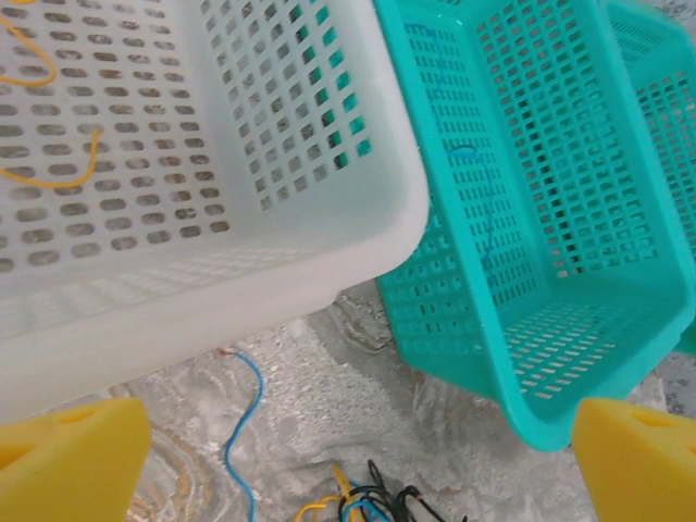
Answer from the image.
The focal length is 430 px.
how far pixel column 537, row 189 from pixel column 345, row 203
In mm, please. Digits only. 268
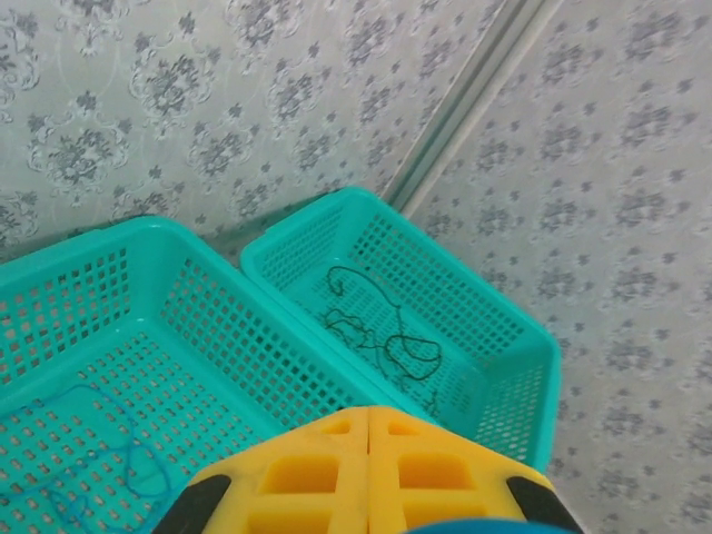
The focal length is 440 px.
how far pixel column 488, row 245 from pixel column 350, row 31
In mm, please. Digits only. 336
